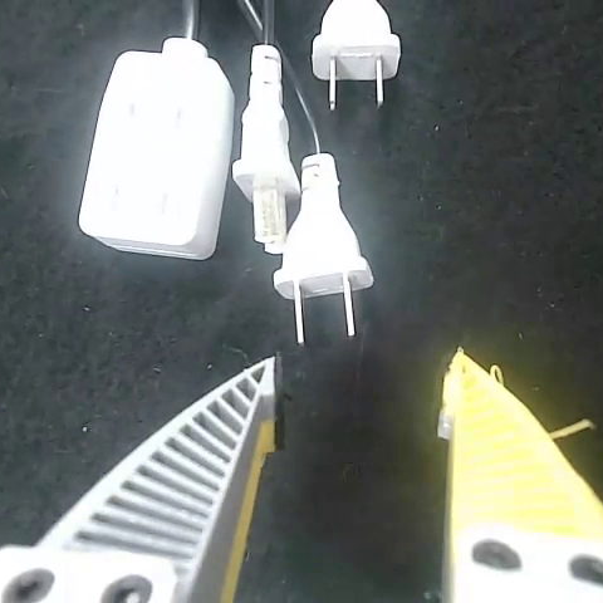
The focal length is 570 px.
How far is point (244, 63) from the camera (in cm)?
16.5
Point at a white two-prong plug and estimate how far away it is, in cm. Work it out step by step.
Pixel: (323, 260)
Edges: (283, 261), (356, 237)
Span in pixels = sqrt((356 - 283)^2 + (261 - 237)^2) = 77 px
True span ≈ 1.9 cm
Depth = focal length * true span / span in pixels = 570 * 1.9 / 77 = 14.1 cm
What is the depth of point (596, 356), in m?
0.146
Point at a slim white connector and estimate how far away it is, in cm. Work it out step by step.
Pixel: (265, 175)
Edges: (251, 76), (275, 253)
Span in pixels = sqrt((275 - 251)^2 + (253 - 76)^2) = 179 px
True span ≈ 4.6 cm
Depth = focal length * true span / span in pixels = 570 * 4.6 / 179 = 14.6 cm
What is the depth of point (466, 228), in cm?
15.4
